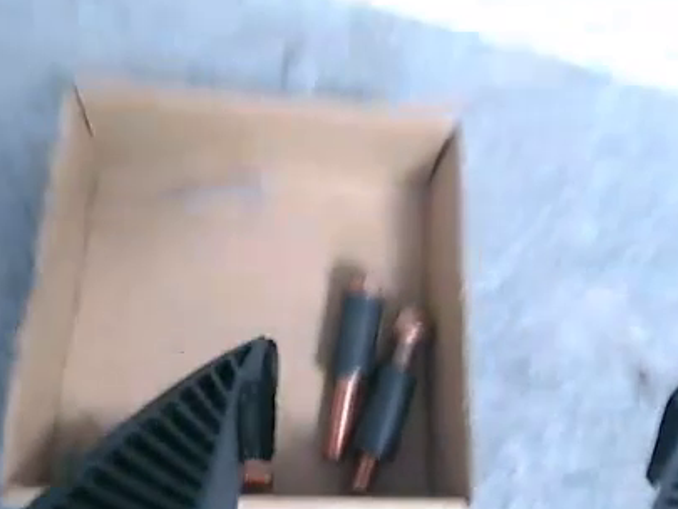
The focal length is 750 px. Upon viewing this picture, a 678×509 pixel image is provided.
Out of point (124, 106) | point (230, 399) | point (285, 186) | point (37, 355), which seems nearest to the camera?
point (230, 399)

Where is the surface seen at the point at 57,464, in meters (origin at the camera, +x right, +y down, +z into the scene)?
(-0.107, 0.080, 0.292)

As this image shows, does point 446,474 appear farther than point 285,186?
No

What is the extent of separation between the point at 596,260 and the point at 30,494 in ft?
0.84

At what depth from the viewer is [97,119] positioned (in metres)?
0.31

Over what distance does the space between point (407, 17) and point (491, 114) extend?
68 millimetres

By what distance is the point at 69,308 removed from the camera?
0.30m

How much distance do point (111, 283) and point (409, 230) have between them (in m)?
0.13

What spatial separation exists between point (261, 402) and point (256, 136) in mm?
225

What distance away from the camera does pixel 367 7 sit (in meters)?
0.38

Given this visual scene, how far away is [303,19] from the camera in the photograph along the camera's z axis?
0.38 m

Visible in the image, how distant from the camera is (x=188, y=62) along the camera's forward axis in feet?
1.18

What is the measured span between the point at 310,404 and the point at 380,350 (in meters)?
0.04

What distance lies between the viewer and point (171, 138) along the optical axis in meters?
0.33

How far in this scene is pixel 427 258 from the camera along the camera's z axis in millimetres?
337

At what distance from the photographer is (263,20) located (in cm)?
37.4

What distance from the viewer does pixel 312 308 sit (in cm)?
32.6

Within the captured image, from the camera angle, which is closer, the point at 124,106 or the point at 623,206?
the point at 124,106

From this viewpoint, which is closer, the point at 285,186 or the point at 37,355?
the point at 37,355

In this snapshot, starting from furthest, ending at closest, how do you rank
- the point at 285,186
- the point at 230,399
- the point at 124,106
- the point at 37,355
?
the point at 285,186
the point at 124,106
the point at 37,355
the point at 230,399

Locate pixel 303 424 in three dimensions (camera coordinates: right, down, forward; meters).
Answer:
(-0.014, 0.069, 0.309)

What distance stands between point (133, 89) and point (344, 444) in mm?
163

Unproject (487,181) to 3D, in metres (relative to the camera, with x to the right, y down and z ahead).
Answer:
(0.071, -0.035, 0.360)
